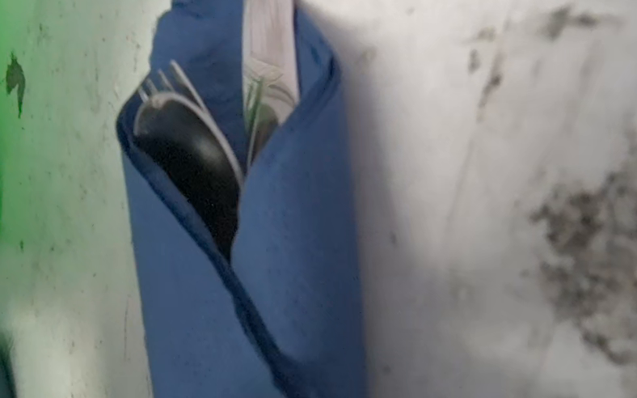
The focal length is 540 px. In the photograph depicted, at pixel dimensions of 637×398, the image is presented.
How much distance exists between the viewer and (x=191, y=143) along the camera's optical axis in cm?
10.6

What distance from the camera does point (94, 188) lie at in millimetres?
182

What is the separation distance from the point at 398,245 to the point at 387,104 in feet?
0.070

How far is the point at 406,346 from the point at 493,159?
3.1 centimetres

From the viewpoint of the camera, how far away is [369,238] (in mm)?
95

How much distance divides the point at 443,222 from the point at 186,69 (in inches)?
2.47

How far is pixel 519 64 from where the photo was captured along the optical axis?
0.250 feet

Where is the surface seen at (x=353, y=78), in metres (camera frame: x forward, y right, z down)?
(0.096, 0.005, -0.019)

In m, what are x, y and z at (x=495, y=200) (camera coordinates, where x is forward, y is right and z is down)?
(0.079, 0.024, 0.000)

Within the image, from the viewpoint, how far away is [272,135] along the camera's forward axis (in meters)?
0.091

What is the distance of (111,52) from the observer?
0.544ft

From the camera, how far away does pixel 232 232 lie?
10.3cm

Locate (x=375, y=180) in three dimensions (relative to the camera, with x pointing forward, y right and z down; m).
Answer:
(0.093, 0.009, -0.003)

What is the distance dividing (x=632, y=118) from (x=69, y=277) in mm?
198

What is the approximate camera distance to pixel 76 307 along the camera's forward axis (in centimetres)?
20.0

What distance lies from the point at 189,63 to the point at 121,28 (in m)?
0.058

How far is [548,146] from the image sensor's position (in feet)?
0.242
